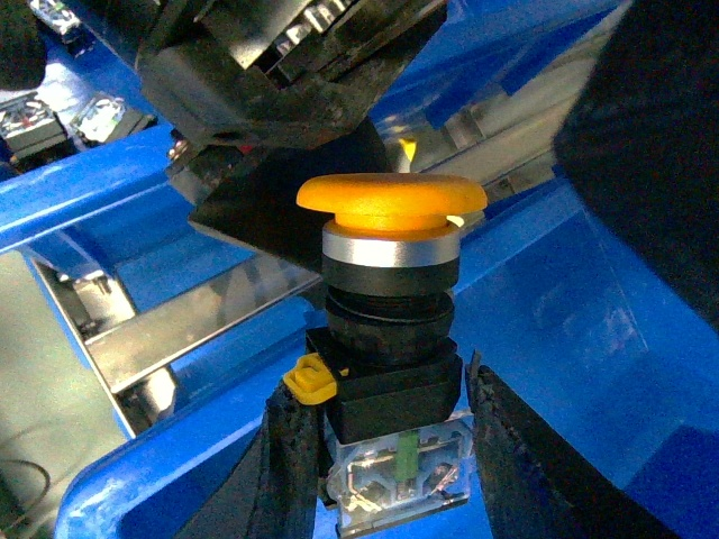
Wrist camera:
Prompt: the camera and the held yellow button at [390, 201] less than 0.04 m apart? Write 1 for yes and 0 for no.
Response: 0

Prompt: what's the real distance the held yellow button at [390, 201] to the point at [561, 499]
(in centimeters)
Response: 5.2 cm

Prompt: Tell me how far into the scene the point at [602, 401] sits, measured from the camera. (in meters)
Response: 0.430 m

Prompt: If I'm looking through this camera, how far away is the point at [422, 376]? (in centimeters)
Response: 8.7 cm

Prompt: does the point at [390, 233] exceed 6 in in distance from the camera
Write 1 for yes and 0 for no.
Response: 0

